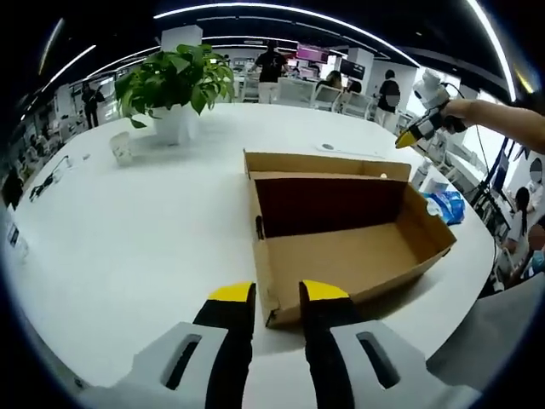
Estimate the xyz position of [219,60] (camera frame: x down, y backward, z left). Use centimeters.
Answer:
(-42.0, -38.6, 17.7)

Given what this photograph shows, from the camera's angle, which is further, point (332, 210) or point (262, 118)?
point (262, 118)

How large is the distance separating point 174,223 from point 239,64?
6.78m

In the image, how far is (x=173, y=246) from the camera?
224mm

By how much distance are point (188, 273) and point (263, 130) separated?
51.4cm

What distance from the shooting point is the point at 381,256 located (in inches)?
9.87

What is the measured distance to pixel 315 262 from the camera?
23.5 centimetres

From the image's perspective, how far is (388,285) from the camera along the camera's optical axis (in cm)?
14.9

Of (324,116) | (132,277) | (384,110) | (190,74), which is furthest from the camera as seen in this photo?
(384,110)

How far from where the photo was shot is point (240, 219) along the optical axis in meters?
0.28

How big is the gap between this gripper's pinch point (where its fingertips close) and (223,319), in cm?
6.0

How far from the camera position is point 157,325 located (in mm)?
139

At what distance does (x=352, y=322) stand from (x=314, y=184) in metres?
0.19

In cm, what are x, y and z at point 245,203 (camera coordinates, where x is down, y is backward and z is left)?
(0.0, -31.1, 5.8)

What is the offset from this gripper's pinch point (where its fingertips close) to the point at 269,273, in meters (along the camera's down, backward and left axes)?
(0.002, -0.005, 0.005)

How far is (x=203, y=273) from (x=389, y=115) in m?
4.04

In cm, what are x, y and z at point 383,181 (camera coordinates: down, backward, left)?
(-3.6, -26.1, -17.3)

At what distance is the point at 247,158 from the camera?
34.6cm

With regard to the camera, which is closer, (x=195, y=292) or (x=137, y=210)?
(x=195, y=292)

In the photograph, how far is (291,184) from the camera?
22.8cm

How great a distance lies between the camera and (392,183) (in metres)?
0.27

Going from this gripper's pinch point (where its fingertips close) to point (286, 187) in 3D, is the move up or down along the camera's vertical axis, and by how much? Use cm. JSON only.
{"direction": "up", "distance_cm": 7.0}

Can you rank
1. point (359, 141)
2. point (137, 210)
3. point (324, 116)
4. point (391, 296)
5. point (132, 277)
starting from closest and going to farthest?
point (132, 277)
point (391, 296)
point (137, 210)
point (359, 141)
point (324, 116)

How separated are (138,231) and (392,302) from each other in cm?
41.1

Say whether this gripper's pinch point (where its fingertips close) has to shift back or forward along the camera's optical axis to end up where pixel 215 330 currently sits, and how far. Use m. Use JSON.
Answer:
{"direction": "back", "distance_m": 0.065}

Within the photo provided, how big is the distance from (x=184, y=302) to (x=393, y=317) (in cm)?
27.8
